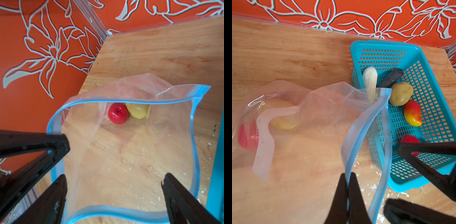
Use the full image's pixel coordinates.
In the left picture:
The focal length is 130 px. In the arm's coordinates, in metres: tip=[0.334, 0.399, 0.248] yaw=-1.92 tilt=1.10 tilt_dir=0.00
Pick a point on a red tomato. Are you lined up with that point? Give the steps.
Red tomato: at (118, 113)
Where the gripper would land if lowered straight down: (177, 183)
Error right in the image ≈ -0.108 m
Error up in the image ≈ 0.161 m
Image right, in the arm's axes = (cos(yaw), sin(yaw)) = (cos(-1.92), sin(-1.92)) = (-0.342, -0.940)
Image up, in the arm's axes = (-sin(yaw), cos(yaw)) = (0.940, -0.342)
Move = error right × image right + error up × image up = -0.108 × (-0.342, -0.940) + 0.161 × (0.940, -0.342) = (0.188, 0.046) m
New position = tip + move = (0.334, 0.399) + (0.188, 0.046) = (0.522, 0.445) m
Length of the move = √(0.188² + 0.046²) = 0.194 m
Lined up (within 0.02 m)? 0.194 ≥ 0.02, so no
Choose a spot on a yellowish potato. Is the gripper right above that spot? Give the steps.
Yellowish potato: at (137, 111)
Where the gripper would land if lowered straight down: (177, 183)
Error right in the image ≈ -0.051 m
Error up in the image ≈ 0.153 m
Image right, in the arm's axes = (cos(yaw), sin(yaw)) = (cos(-1.92), sin(-1.92)) = (-0.342, -0.940)
Image up, in the arm's axes = (-sin(yaw), cos(yaw)) = (0.940, -0.342)
Move = error right × image right + error up × image up = -0.051 × (-0.342, -0.940) + 0.153 × (0.940, -0.342) = (0.161, -0.004) m
New position = tip + move = (0.334, 0.399) + (0.161, -0.004) = (0.495, 0.395) m
Length of the move = √(0.161² + (-0.004)²) = 0.161 m
Lined up (within 0.02 m)? 0.161 ≥ 0.02, so no
